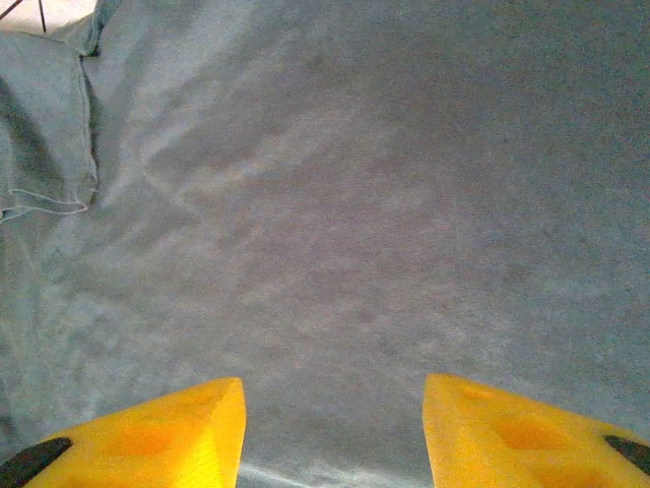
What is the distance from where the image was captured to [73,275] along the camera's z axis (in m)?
0.328

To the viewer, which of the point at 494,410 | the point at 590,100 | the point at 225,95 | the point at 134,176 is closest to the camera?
the point at 494,410

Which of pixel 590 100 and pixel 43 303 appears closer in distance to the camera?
pixel 590 100

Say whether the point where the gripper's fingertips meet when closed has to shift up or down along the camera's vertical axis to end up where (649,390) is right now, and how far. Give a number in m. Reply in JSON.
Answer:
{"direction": "down", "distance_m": 0.020}

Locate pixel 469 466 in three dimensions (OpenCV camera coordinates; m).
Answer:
(0.024, 0.036, 0.065)

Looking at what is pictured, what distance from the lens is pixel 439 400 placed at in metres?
0.080

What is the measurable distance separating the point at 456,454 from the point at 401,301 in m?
0.126

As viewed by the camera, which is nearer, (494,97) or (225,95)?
(494,97)

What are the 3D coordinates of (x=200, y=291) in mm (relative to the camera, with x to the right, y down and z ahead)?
(-80, 28, 260)

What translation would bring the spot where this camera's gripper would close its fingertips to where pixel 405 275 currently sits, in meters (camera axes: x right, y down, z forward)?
(0.037, -0.022, 0.101)

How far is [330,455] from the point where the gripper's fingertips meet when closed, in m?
0.150

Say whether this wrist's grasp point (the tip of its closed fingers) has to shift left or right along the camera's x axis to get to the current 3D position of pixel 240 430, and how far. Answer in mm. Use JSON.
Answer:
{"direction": "left", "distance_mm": 21}

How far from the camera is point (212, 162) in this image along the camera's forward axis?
0.812 ft

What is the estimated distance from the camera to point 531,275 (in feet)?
0.551

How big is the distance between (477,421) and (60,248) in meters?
0.367

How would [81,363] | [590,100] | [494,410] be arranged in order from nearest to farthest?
[494,410] < [590,100] < [81,363]

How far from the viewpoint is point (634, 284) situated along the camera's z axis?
15.1 cm

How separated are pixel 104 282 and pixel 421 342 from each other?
0.812 feet

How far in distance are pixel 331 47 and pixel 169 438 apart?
0.195 metres

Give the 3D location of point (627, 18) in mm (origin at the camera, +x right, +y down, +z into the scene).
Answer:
(112, -85, 148)

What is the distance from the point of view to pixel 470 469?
6.5 centimetres

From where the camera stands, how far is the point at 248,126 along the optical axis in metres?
0.233

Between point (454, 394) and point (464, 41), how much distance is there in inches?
6.22

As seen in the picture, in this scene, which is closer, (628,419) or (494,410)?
(494,410)

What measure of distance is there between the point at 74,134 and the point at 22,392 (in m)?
0.257

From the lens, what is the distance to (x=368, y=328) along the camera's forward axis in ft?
0.673

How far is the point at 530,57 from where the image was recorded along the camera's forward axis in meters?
0.163
